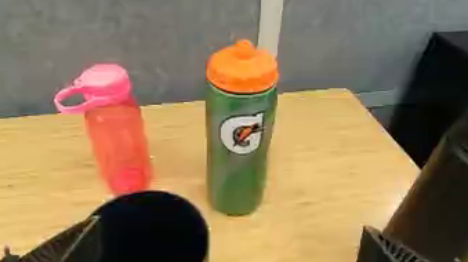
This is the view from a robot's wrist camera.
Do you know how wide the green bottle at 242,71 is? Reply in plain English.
The green bottle at 242,71: about 7.0 cm.
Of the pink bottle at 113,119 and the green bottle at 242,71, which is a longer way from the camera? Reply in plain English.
It would be the pink bottle.
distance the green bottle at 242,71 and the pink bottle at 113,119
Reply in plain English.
Just about 16.2 cm.
